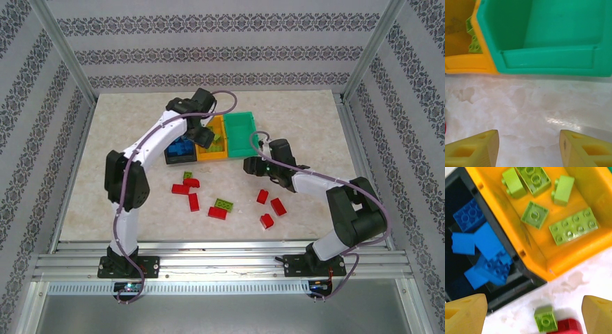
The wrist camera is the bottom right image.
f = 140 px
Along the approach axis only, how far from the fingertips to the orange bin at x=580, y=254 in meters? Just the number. 0.090
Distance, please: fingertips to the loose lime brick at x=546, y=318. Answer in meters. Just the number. 0.148
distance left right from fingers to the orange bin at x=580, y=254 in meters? right 0.061
